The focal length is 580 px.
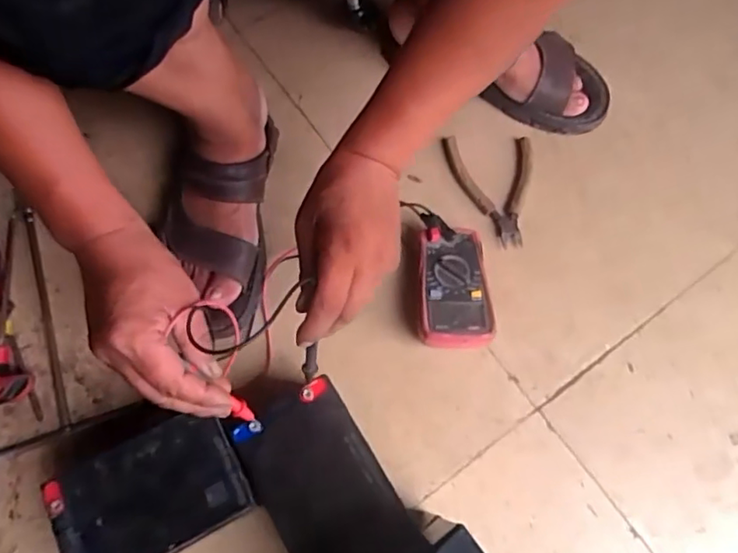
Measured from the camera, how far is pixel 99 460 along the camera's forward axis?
0.487 metres

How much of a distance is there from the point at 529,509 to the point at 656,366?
0.205 metres

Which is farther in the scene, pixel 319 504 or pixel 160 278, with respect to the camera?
pixel 319 504

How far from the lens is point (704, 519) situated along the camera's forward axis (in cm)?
59.1

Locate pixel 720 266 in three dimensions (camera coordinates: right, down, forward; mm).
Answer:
(399, -14, 674)

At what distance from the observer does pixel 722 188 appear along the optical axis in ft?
2.293

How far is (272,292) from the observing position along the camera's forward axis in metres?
0.633

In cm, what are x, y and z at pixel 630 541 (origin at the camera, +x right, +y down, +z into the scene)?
(24.9, 25.2, 58.4)

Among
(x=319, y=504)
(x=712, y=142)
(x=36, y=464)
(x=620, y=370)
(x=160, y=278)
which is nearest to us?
(x=160, y=278)

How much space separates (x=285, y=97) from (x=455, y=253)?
305 mm

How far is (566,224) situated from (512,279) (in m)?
0.102

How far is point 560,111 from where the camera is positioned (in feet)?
2.301

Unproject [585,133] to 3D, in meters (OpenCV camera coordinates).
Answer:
(0.270, -0.180, 0.722)

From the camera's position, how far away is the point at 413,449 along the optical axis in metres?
0.601

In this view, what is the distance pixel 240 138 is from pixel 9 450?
383 millimetres

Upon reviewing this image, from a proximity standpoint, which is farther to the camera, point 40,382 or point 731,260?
point 731,260

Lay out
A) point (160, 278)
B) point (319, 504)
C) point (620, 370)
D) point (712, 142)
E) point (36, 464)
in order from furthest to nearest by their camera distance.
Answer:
1. point (712, 142)
2. point (620, 370)
3. point (36, 464)
4. point (319, 504)
5. point (160, 278)

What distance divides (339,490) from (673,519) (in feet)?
1.110

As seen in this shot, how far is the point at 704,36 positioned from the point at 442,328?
57.9 cm

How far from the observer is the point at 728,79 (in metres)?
0.757

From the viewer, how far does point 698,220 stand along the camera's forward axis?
2.258ft

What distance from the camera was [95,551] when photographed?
467 mm

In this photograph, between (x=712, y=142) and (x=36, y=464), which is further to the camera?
(x=712, y=142)
